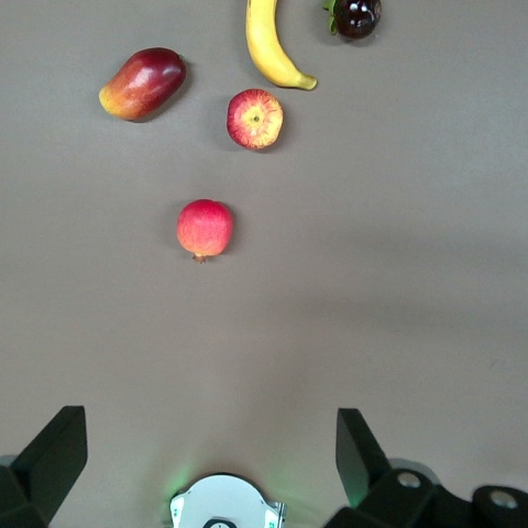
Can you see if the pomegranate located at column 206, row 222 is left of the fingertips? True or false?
True

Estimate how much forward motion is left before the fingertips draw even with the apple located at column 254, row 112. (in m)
0.383 m

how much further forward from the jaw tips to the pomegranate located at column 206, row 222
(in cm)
40.8 cm

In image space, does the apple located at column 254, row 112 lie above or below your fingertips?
Above

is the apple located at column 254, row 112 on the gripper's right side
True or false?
True

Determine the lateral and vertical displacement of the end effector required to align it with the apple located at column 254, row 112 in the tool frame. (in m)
0.030 m to the right / 0.222 m up

